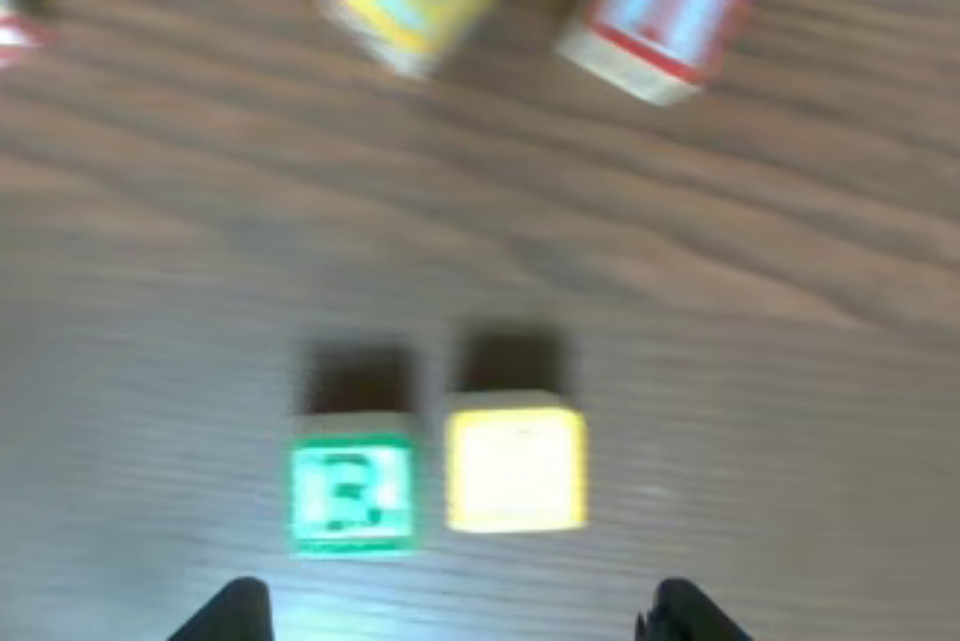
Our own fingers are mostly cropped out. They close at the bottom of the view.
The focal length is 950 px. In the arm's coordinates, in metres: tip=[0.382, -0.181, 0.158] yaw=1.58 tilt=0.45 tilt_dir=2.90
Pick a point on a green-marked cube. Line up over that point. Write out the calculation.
Green-marked cube: pixel (355, 449)
Going straight down, the gripper lands at: (374, 416)
Offset right in the picture ≈ -0.005 m
Offset up in the picture ≈ -0.006 m
Picture right, in the arm's axes = (cos(yaw), sin(yaw)) = (cos(1.58), sin(1.58)) = (-0.009, 1.000)
Picture up, in the arm's axes = (-sin(yaw), cos(yaw)) = (-1.000, -0.009)
Move = offset right · picture right + offset up · picture up = -0.005 · (-0.009, 1.000) + (-0.006) · (-1.000, -0.009) = (0.006, -0.005) m
Goal = tip + move = (0.382, -0.181) + (0.006, -0.005) = (0.388, -0.186) m
Length of the move = √(0.006² + (-0.005)²) = 0.008 m
Lined up to begin with (within 0.02 m)? 0.008 < 0.02, so yes
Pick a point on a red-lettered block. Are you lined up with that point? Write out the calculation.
Red-lettered block: pixel (665, 4)
Going straight down, the gripper lands at: (374, 416)
Offset right in the picture ≈ 0.070 m
Offset up in the picture ≈ 0.102 m
Picture right, in the arm's axes = (cos(yaw), sin(yaw)) = (cos(1.58), sin(1.58)) = (-0.009, 1.000)
Picture up, in the arm's axes = (-sin(yaw), cos(yaw)) = (-1.000, -0.009)
Move = offset right · picture right + offset up · picture up = 0.070 · (-0.009, 1.000) + 0.102 · (-1.000, -0.009) = (-0.103, 0.069) m
Goal = tip + move = (0.382, -0.181) + (-0.103, 0.069) = (0.279, -0.112) m
Length of the move = √((-0.103)² + 0.069²) = 0.124 m
Lined up (within 0.02 m)? 0.124 ≥ 0.02, so no
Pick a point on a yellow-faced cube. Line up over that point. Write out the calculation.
Yellow-faced cube: pixel (516, 431)
Going straight down, the gripper lands at: (374, 416)
Offset right in the picture ≈ 0.034 m
Offset up in the picture ≈ -0.002 m
Picture right, in the arm's axes = (cos(yaw), sin(yaw)) = (cos(1.58), sin(1.58)) = (-0.009, 1.000)
Picture up, in the arm's axes = (-sin(yaw), cos(yaw)) = (-1.000, -0.009)
Move = offset right · picture right + offset up · picture up = 0.034 · (-0.009, 1.000) + (-0.002) · (-1.000, -0.009) = (0.002, 0.034) m
Goal = tip + move = (0.382, -0.181) + (0.002, 0.034) = (0.384, -0.147) m
Length of the move = √(0.002² + 0.034²) = 0.034 m
Lined up to begin with (within 0.02 m)? 0.034 ≥ 0.02, so no
